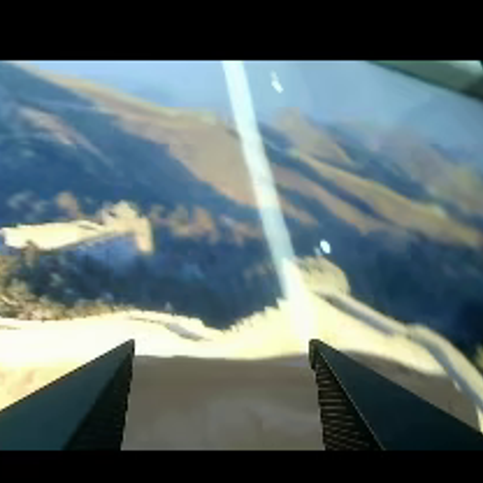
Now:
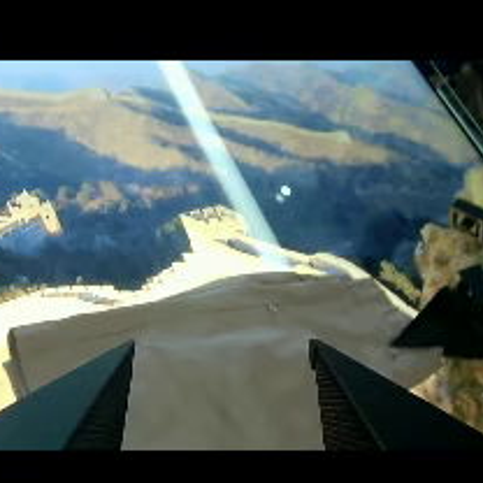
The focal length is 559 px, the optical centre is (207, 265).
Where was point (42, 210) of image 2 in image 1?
[138, 225]
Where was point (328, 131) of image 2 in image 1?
[424, 203]
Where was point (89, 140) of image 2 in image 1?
[190, 162]
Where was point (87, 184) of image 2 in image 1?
[182, 207]
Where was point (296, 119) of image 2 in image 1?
[394, 184]
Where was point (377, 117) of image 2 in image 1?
[473, 199]
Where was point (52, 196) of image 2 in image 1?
[145, 212]
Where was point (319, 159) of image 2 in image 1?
[413, 230]
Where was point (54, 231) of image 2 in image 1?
[145, 250]
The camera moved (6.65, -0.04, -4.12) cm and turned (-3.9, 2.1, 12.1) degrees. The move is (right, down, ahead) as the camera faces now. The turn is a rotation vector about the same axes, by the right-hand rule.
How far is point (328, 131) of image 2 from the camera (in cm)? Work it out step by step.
Match in image 1: (424, 203)
Lens distortion: small
With the camera's turn undone = (424, 203) rotated by (3.9, -2.1, -12.1) degrees = (382, 123)
Parallax in x = 382 - 328 = 54 px
Pixels from centre = 382 - 207 = 175 px
Depth = (focal length × move right - pixels from centre × move ahead) / parallax = (559 × 6.65 - 175 × (-4.12)) / 54 = (3717.35 - (-721)) / 54 = 4438.35 / 54 = 82.2 cm
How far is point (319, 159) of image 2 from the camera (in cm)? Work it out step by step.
Match in image 1: (413, 230)
Lens distortion: small
With the camera's turn undone = (413, 230) rotated by (3.9, -2.1, -12.1) degrees = (376, 152)
Parallax in x = 376 - 319 = 57 px
Pixels from centre = 376 - 207 = 169 px
Depth = (focal length × move right - pixels from centre × move ahead) / parallax = (559 × 6.65 - 169 × (-4.12)) / 57 = (3717.35 - (-696.28)) / 57 = 4413.63 / 57 = 77.4 cm
